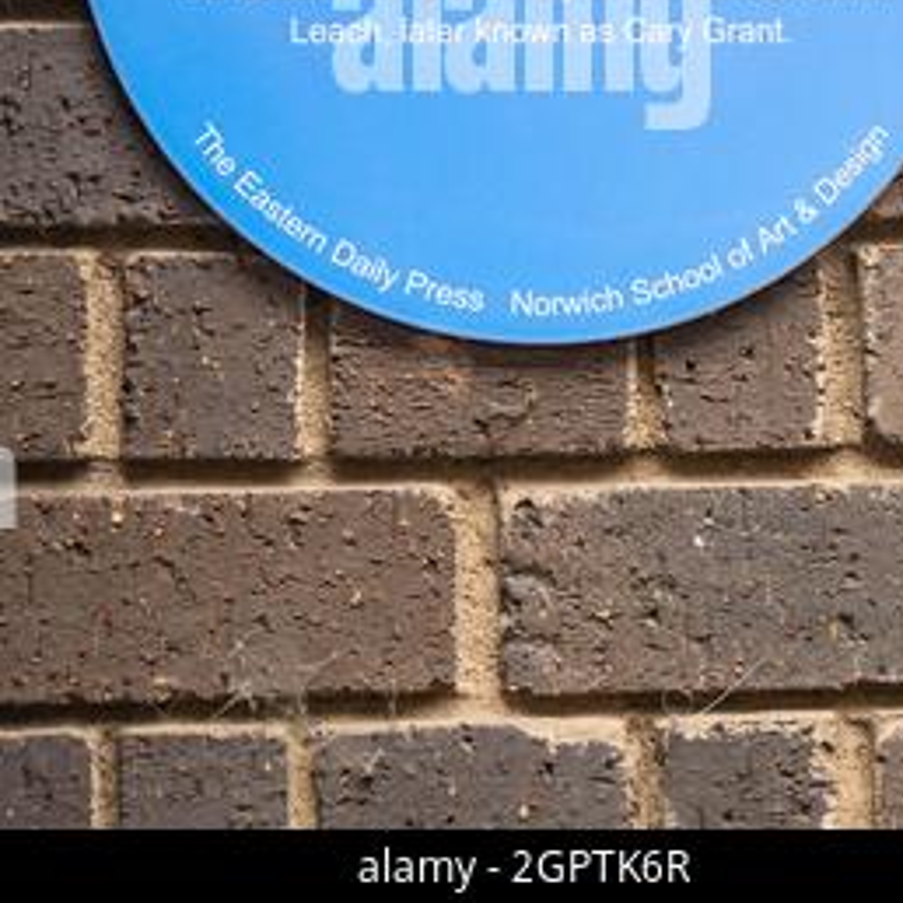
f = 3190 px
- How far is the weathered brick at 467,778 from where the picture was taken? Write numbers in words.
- One hundred five centimetres.
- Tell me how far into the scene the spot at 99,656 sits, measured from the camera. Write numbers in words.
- One hundred five centimetres.
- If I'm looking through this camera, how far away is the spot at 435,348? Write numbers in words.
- One hundred six centimetres.
